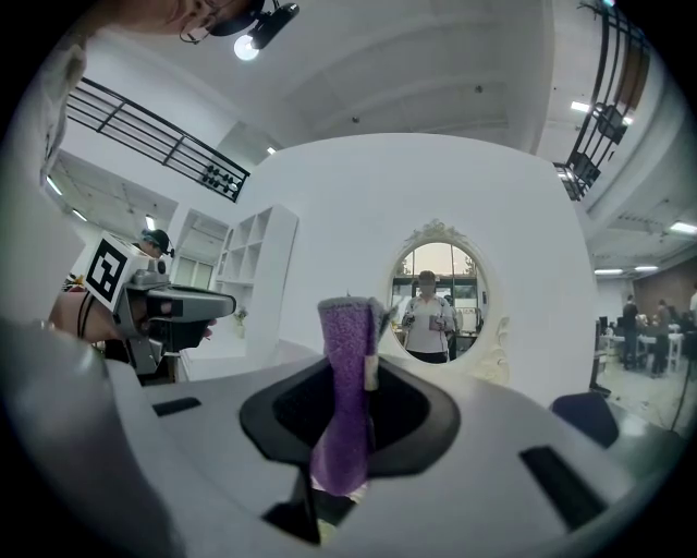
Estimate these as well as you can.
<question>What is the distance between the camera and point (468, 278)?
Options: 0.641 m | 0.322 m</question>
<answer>0.641 m</answer>
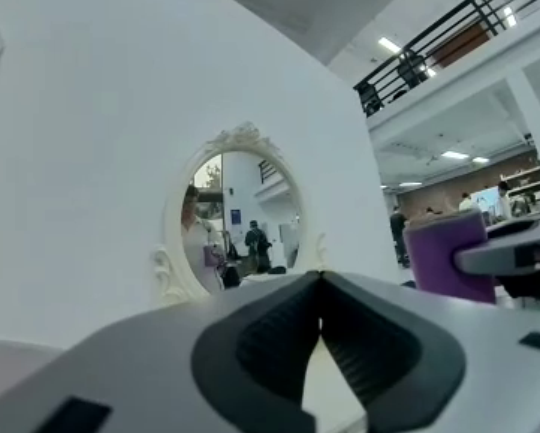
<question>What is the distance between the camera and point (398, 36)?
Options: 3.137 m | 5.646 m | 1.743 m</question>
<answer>3.137 m</answer>
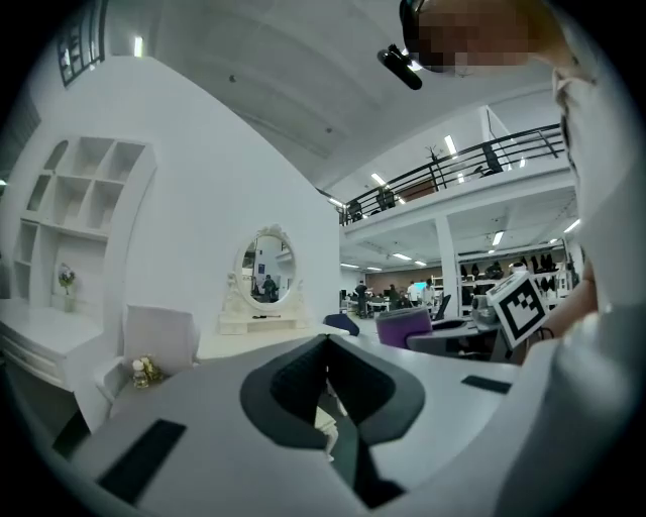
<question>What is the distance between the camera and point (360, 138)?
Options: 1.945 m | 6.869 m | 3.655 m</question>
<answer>3.655 m</answer>
